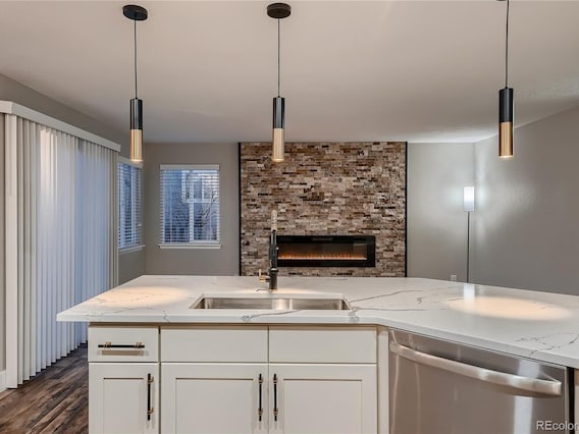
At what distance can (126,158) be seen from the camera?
18.6 feet

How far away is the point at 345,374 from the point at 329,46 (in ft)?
6.25

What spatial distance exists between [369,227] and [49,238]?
4294mm

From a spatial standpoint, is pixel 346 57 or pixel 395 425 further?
pixel 346 57

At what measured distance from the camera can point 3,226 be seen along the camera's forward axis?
3146 millimetres

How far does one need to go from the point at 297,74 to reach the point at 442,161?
13.5ft

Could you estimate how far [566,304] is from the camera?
7.03ft

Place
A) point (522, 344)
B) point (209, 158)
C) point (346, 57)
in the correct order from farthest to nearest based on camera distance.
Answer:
point (209, 158) > point (346, 57) > point (522, 344)

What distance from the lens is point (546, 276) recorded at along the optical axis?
4680 mm

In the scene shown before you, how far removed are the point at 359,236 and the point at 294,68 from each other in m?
3.73

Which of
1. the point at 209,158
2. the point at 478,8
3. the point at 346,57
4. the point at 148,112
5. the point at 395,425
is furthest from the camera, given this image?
the point at 209,158

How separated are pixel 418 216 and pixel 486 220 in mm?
943

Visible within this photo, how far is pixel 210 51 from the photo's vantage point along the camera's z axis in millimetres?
2718

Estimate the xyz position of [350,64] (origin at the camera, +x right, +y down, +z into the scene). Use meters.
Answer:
(0.42, -1.06, 2.98)

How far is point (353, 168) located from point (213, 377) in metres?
4.90

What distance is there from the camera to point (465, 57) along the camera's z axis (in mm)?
2888

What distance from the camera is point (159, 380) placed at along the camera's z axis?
1869mm

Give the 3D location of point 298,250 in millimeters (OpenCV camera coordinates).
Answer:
(126, 494, 6363)

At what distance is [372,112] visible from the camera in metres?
4.44

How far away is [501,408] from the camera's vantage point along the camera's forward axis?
151 cm

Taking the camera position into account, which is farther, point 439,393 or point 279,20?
point 279,20

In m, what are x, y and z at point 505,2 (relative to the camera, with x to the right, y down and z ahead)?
(1.06, -1.05, 2.12)

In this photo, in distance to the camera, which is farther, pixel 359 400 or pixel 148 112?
pixel 148 112
